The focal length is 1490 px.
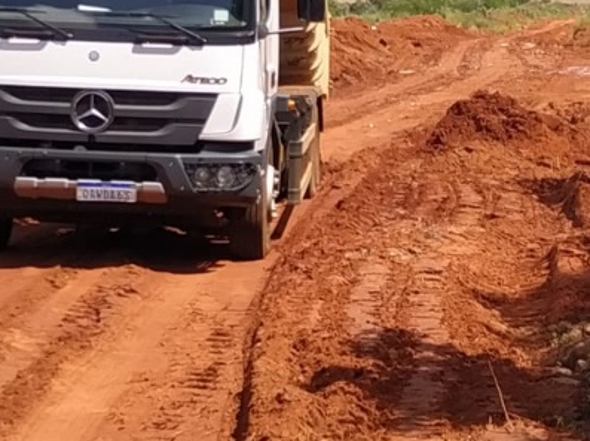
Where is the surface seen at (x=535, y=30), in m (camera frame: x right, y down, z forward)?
(7.64, -6.04, 47.18)

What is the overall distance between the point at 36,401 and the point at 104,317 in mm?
1882

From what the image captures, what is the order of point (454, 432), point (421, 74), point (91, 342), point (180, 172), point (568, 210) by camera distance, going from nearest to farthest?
point (454, 432) → point (91, 342) → point (180, 172) → point (568, 210) → point (421, 74)

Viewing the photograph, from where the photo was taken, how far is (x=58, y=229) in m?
13.0

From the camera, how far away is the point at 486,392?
7.42m

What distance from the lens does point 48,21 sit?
10.2 meters

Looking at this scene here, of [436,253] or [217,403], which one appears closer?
[217,403]

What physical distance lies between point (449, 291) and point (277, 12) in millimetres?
2935

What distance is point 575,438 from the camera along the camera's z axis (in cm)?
659

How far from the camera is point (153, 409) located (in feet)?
24.2

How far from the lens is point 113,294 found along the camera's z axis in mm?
9946

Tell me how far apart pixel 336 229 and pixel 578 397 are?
5.72 meters

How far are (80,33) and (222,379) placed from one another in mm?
3318

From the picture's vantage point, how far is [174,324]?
363 inches

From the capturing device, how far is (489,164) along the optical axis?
17246 mm

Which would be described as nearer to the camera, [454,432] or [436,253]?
[454,432]

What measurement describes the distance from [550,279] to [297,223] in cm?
386

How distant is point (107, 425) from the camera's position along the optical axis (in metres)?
7.11

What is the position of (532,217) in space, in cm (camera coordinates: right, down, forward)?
(216, -3, 1362)

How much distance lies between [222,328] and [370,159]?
360 inches

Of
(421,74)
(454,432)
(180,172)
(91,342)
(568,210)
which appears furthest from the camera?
(421,74)

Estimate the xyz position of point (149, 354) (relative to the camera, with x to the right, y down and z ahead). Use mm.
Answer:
(-824, 754, 8464)

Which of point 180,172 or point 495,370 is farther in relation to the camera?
point 180,172
